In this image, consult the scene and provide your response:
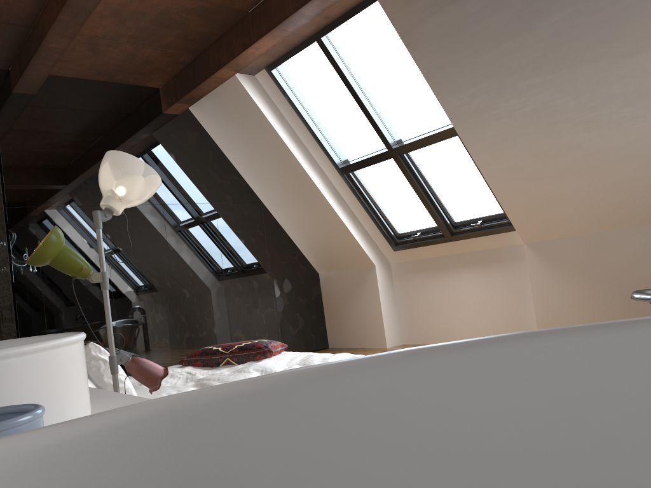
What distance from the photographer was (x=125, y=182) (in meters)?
2.32

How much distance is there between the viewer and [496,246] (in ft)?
19.0

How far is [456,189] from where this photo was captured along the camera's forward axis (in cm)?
568

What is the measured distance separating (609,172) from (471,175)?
1.37 meters

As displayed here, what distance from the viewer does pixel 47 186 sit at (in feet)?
18.4

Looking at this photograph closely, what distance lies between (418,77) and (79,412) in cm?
472

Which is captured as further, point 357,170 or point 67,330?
point 357,170

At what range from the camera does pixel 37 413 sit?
32 cm

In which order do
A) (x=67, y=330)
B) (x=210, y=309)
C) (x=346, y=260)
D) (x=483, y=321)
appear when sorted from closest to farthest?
(x=67, y=330), (x=483, y=321), (x=210, y=309), (x=346, y=260)

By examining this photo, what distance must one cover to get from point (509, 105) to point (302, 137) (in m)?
2.54

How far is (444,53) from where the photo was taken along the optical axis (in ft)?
14.5

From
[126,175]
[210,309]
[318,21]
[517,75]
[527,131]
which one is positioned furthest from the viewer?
[210,309]

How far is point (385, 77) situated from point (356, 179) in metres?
1.42

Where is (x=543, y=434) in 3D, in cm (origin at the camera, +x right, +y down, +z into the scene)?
(8, 7, 21)

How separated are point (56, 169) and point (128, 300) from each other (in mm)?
1519

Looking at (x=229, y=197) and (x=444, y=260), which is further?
(x=229, y=197)

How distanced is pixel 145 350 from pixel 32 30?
3.24 m

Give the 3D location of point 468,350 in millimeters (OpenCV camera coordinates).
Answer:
(54, 40, 212)

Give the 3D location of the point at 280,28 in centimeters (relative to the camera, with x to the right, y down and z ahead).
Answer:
(-38, -182, 475)

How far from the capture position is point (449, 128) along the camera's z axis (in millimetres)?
5110

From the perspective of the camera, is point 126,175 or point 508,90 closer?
point 126,175

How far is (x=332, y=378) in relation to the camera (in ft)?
0.66

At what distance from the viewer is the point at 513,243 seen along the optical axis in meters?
5.63
